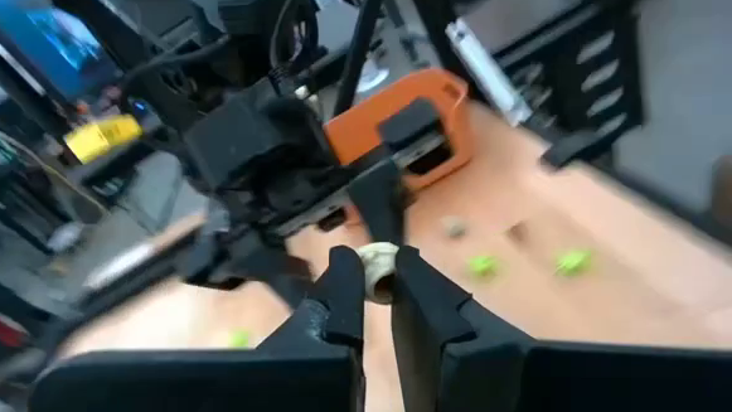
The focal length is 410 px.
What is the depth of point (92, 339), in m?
0.608
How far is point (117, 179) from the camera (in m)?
0.954
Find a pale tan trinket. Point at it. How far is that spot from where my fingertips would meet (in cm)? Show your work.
Where the fingertips would meet: at (369, 275), depth ≈ 11.0 cm
Pale tan trinket: at (381, 262), depth ≈ 9.9 cm
Ahead = object depth − fingertip depth = 9.9 − 11.0 = -1.1 cm
Right of the fingertips ≈ 0.2 cm
Down from the fingertips ≈ -0.5 cm
Straight-line distance = √(ahead² + right² + down²) = √((-1.1)² + 0.2² + (-0.5)²) = 1.2 cm
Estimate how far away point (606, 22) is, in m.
0.534
